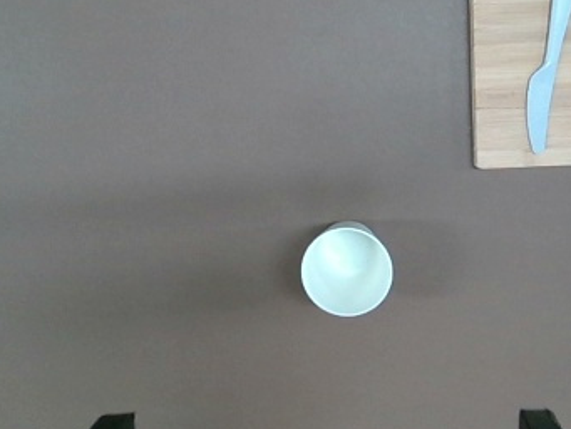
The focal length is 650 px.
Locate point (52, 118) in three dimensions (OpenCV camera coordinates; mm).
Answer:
(-214, -91, 631)

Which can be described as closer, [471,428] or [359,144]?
[359,144]

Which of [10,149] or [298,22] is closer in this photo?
[298,22]

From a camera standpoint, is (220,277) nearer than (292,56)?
No

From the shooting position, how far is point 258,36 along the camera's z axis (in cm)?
59.6

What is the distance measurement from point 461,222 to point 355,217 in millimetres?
101

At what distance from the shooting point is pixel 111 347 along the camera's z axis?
26.24 inches

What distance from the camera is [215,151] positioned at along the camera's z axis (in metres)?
0.620

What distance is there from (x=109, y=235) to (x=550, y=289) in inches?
16.84

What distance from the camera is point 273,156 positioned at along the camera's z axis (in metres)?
0.615

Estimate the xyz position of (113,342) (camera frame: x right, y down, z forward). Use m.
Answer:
(-0.166, 0.124, 0.665)

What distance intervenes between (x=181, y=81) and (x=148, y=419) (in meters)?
0.336

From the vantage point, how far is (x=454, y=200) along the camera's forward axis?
0.603 metres

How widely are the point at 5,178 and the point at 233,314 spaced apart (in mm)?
250

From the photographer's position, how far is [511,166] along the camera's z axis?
57.9cm

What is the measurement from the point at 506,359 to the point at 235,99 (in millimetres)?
364

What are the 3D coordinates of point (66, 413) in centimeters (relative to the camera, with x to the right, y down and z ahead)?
(-21.5, 19.6, 68.4)

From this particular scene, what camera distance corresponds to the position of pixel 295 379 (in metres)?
0.653

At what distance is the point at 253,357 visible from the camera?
0.653 metres

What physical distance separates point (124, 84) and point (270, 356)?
0.294 meters

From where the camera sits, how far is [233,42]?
599mm
